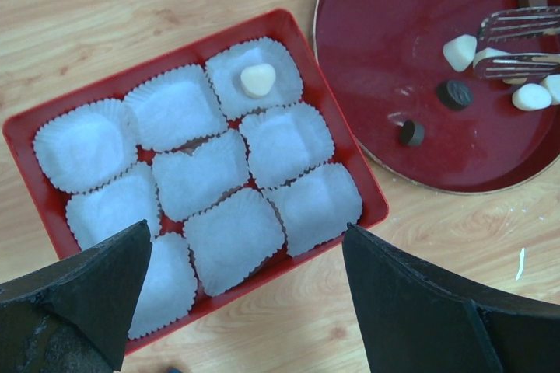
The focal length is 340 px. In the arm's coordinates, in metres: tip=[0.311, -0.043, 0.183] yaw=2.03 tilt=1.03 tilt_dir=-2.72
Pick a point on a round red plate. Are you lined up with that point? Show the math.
Round red plate: at (491, 144)
Going straight down, the gripper lands at: (234, 232)
Gap right in the image ≈ 0.271 m
Gap up in the image ≈ 0.096 m
Image right, in the arm's axes = (cos(yaw), sin(yaw)) = (cos(2.03), sin(2.03)) = (-0.443, 0.896)
Image up, in the arm's axes = (-sin(yaw), cos(yaw)) = (-0.896, -0.443)
Move = gap right × image right + gap up × image up = 0.271 × (-0.443, 0.896) + 0.096 × (-0.896, -0.443) = (-0.206, 0.200) m
Goal = tip + move = (0.311, -0.043) + (-0.206, 0.200) = (0.105, 0.157) m
Distance to move = √((-0.206)² + 0.200²) = 0.287 m
Lined up (within 0.02 m)? 0.287 ≥ 0.02, so no
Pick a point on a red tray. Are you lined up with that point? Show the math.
Red tray: at (274, 25)
Going straight down, the gripper lands at: (234, 232)
Gap right in the image ≈ 0.032 m
Gap up in the image ≈ 0.186 m
Image right, in the arm's axes = (cos(yaw), sin(yaw)) = (cos(2.03), sin(2.03)) = (-0.443, 0.896)
Image up, in the arm's axes = (-sin(yaw), cos(yaw)) = (-0.896, -0.443)
Move = gap right × image right + gap up × image up = 0.032 × (-0.443, 0.896) + 0.186 × (-0.896, -0.443) = (-0.181, -0.054) m
Goal = tip + move = (0.311, -0.043) + (-0.181, -0.054) = (0.130, -0.097) m
Distance to move = √((-0.181)² + (-0.054)²) = 0.189 m
Lined up (within 0.02 m)? 0.189 ≥ 0.02, so no
